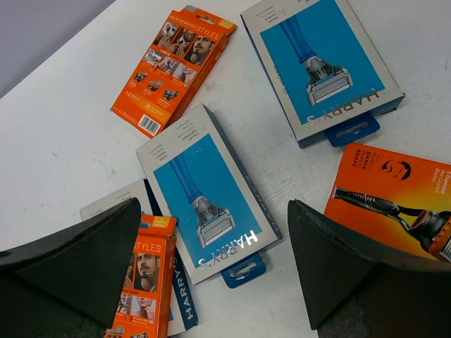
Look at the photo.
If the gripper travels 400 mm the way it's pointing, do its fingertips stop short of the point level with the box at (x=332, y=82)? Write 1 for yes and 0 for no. 0
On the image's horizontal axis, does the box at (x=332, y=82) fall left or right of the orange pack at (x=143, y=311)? Right
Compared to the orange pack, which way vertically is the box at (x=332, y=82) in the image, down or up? Up
